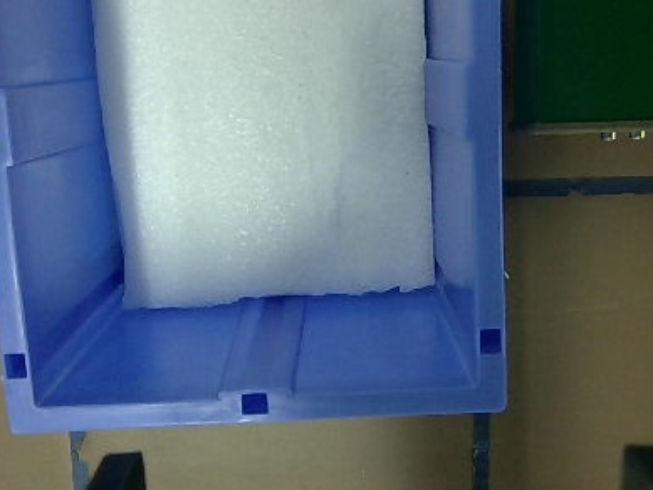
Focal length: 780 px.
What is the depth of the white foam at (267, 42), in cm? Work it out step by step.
True span ≈ 16.5 cm
Opposite edges: (98, 54), (421, 32)
Apparent span = √((421 - 98)² + (54 - 32)²) = 324 px
Depth = focal length × true span / apparent span = 780 × 16.5 / 324 = 39.7 cm
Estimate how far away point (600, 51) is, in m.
0.362
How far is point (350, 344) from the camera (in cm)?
36.8
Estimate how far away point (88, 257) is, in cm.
38.8
